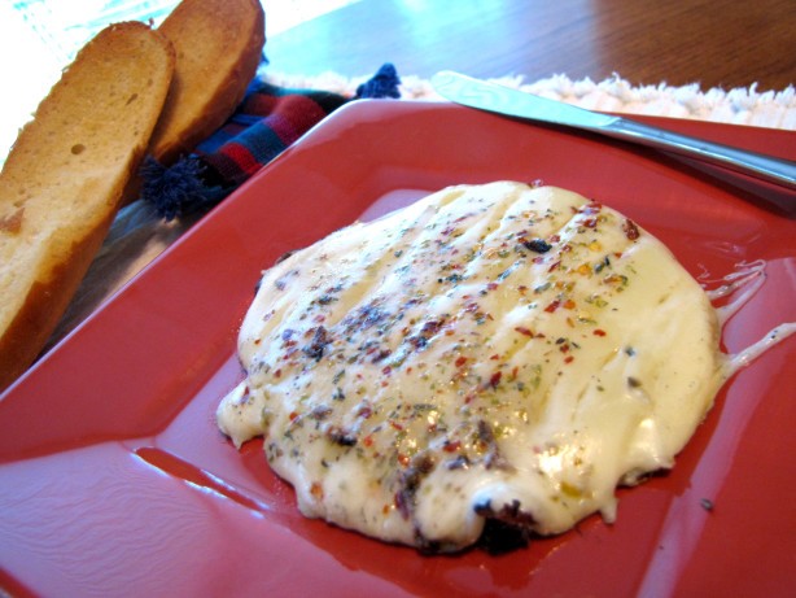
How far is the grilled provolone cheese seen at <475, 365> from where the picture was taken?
8.4 in.
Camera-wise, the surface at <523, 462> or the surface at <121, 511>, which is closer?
The surface at <523, 462>.
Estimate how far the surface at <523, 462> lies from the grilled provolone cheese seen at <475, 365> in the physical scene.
1.1 in.
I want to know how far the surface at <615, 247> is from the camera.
9.2 in.
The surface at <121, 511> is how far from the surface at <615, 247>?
5.9 in.
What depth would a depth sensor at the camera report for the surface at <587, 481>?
7.7 in.
